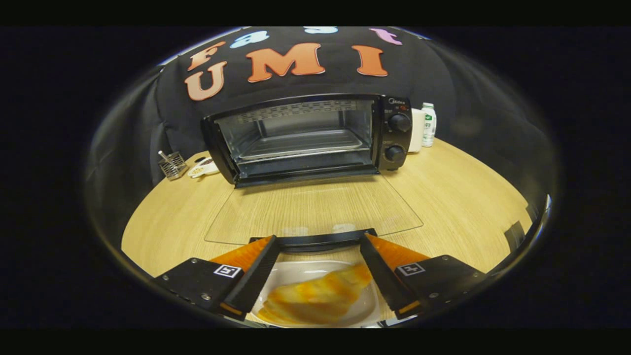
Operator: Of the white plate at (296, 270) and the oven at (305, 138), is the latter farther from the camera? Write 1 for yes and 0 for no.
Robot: 1
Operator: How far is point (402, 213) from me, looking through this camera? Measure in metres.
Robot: about 0.227m
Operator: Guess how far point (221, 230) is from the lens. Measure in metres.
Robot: about 0.229m
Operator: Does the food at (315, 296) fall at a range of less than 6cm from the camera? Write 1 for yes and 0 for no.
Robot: 0
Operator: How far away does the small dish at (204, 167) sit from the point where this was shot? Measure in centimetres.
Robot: about 44.9cm
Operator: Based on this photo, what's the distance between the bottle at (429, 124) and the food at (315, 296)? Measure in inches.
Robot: about 23.0in
